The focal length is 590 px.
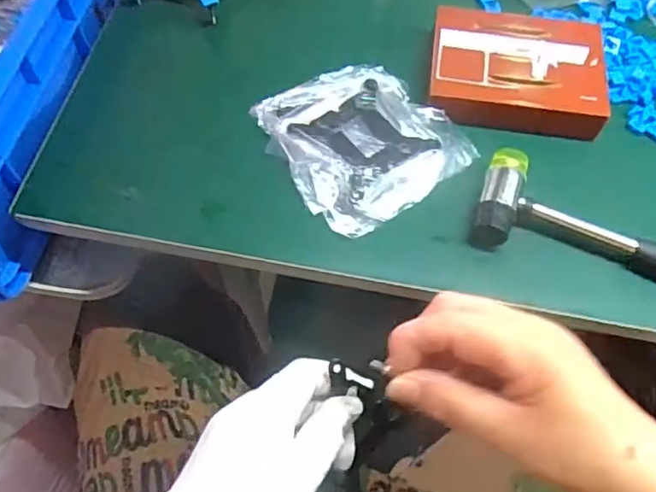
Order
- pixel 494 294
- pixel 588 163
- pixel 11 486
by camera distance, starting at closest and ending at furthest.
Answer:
pixel 494 294 < pixel 588 163 < pixel 11 486

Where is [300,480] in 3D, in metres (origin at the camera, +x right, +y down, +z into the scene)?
(-0.016, 0.131, 0.331)

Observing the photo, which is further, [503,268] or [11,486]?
[11,486]

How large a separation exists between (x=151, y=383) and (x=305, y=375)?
21.5 cm

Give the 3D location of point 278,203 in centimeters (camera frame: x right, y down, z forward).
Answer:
(-3.7, -3.2, 44.7)

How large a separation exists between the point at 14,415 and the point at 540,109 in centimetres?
74.5

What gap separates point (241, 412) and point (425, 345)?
0.415 ft

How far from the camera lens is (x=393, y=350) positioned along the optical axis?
0.987 ft

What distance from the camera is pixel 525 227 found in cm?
42.2

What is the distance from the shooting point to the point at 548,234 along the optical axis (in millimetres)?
423

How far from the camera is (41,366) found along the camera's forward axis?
2.430 ft

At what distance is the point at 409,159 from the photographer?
45.1cm

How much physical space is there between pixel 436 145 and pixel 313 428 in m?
0.234

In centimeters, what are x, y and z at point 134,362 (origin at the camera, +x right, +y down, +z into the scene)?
(-17.2, 10.3, 52.2)

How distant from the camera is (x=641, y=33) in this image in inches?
20.88

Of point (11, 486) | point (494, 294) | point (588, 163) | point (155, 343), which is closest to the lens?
point (494, 294)

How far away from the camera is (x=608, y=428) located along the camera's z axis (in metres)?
0.269

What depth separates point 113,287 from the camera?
0.506 metres

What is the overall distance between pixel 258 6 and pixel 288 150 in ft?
0.635

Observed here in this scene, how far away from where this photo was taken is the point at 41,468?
884mm

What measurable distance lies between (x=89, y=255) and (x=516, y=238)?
36.5 cm

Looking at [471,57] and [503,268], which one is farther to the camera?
[471,57]

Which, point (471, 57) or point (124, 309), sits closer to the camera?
point (471, 57)
